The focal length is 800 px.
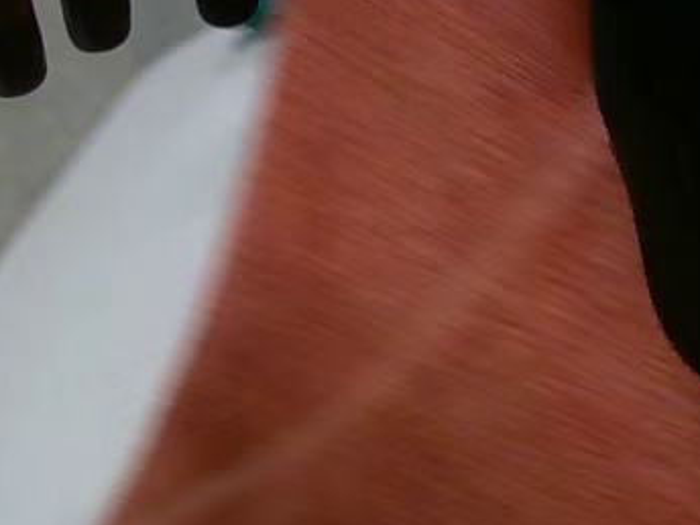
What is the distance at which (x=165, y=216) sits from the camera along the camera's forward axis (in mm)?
467

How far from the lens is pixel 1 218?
0.653 metres

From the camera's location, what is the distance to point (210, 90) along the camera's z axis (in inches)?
24.93

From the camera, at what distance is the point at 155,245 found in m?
0.441
